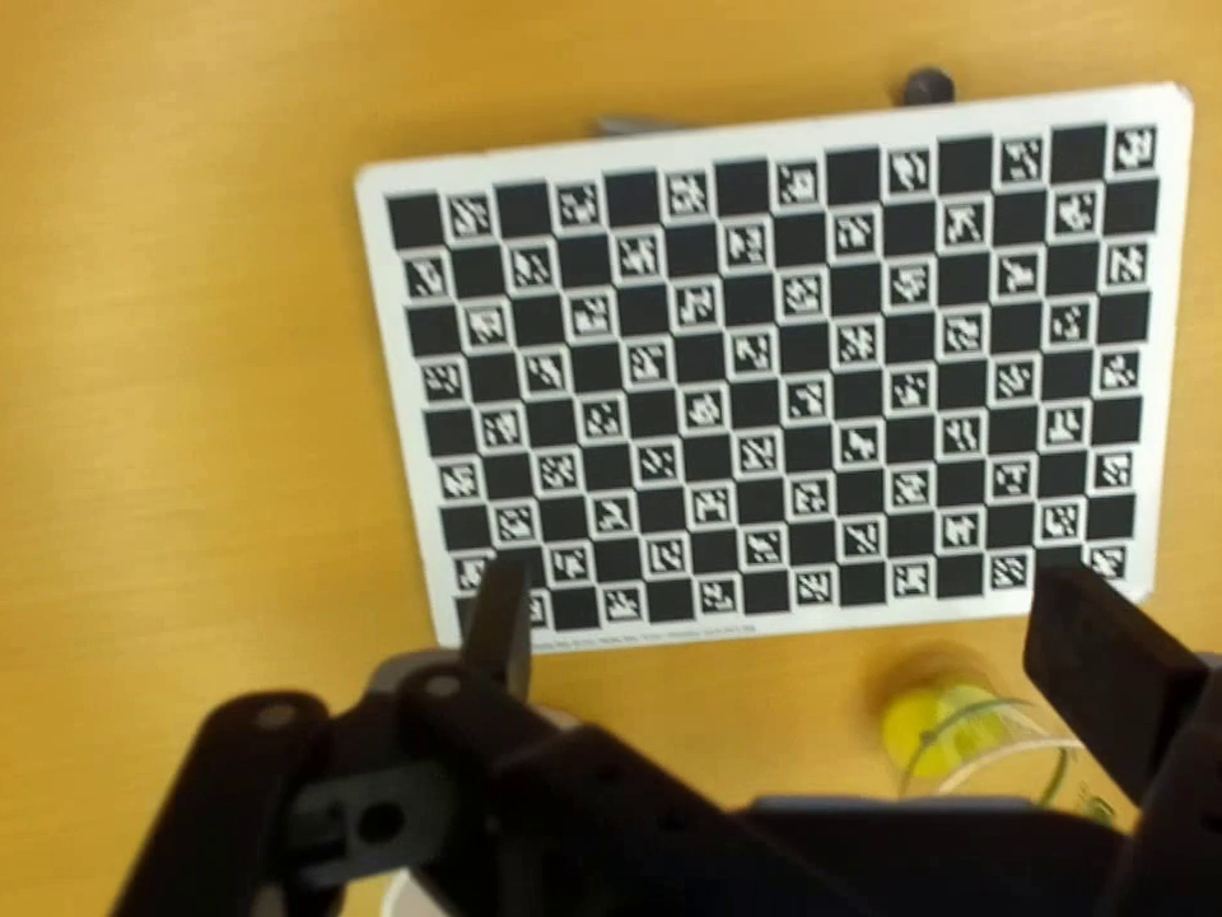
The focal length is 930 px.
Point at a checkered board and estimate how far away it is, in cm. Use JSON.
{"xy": [782, 345], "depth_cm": 35.7}
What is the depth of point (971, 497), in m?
0.375
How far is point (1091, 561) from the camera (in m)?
0.383
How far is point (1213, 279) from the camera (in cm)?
36.2
